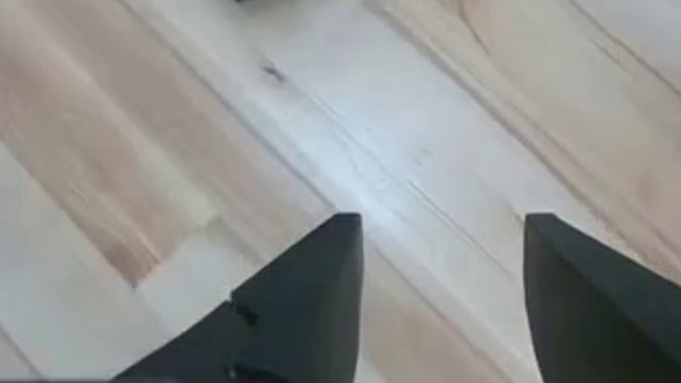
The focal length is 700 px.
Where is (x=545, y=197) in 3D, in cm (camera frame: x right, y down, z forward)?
(8.7, 0.2, 29.7)

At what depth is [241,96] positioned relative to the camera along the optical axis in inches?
11.99

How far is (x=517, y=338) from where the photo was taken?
11.14 inches

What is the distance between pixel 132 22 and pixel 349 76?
3.90 inches

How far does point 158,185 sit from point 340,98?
84 mm

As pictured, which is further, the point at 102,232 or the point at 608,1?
the point at 608,1

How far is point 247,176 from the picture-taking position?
0.296 m

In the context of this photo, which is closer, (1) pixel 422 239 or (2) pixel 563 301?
(2) pixel 563 301

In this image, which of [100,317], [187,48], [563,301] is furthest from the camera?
[187,48]

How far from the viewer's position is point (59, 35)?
12.17 inches

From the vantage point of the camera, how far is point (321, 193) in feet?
0.968

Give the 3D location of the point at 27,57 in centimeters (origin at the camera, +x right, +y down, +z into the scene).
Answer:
(-13.5, -5.8, 30.6)

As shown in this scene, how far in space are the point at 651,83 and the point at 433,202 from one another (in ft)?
0.385

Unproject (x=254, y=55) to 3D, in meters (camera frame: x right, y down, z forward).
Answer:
(-0.038, -0.060, 0.309)

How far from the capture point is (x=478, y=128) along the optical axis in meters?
0.304

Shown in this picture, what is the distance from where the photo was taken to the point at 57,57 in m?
0.307

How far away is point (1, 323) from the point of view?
280mm

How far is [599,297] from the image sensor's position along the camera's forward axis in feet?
0.255

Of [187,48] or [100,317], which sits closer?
[100,317]

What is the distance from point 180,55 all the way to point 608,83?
0.192 metres

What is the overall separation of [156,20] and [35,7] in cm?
5.4

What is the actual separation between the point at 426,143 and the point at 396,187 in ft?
0.077

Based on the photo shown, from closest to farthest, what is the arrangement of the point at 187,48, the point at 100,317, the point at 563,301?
the point at 563,301, the point at 100,317, the point at 187,48
